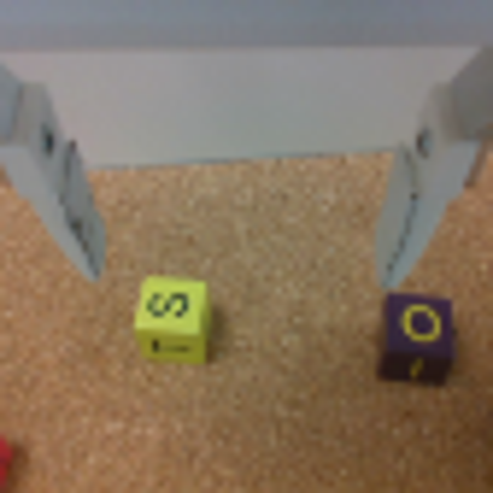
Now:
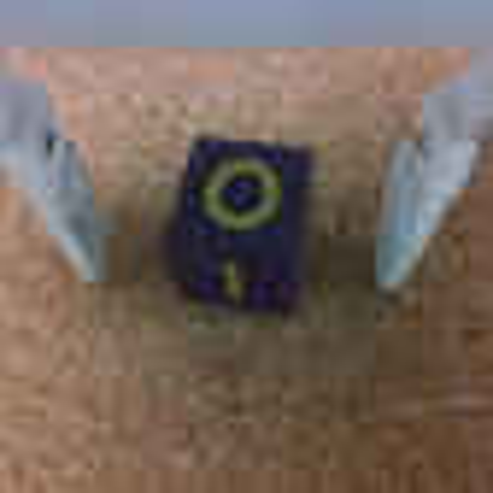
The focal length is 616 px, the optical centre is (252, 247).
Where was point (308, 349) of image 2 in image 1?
[453, 404]
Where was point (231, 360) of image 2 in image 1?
[413, 412]
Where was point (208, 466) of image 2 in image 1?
[414, 467]
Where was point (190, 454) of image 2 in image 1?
[404, 461]
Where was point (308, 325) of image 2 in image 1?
[450, 391]
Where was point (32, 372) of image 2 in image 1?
[306, 421]
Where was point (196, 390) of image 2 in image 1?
[398, 428]
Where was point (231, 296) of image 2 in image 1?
[410, 376]
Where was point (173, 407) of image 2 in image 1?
[388, 437]
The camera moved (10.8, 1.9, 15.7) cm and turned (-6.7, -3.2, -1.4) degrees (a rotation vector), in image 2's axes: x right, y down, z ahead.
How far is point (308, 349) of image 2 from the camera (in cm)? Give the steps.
Match in image 1: (453, 404)
Lens distortion: small
With the camera's turn undone = (453, 404) rotated by (6.7, 3.2, 1.4) degrees = (484, 337)
Shift in x = 484 - 308 = 176 px
Pixels from centre = 484 - 252 = 232 px
Depth = (focal length * move right - pixels from centre * move ahead) / shift = (616 * 10.8 - 232 * 15.7) / 176 = (6652.8 - 3642.4) / 176 = 3010.4 / 176 = 17.1 cm
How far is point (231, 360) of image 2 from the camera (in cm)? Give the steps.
Match in image 1: (413, 412)
Lens distortion: small
With the camera's turn undone = (413, 412) rotated by (6.7, 3.2, 1.4) degrees = (443, 343)
Shift in x = 443 - 231 = 212 px
Pixels from centre = 443 - 252 = 191 px
Depth = (focal length * move right - pixels from centre * move ahead) / shift = (616 * 10.8 - 191 * 15.7) / 212 = (6652.8 - 2998.7) / 212 = 3654.1 / 212 = 17.2 cm
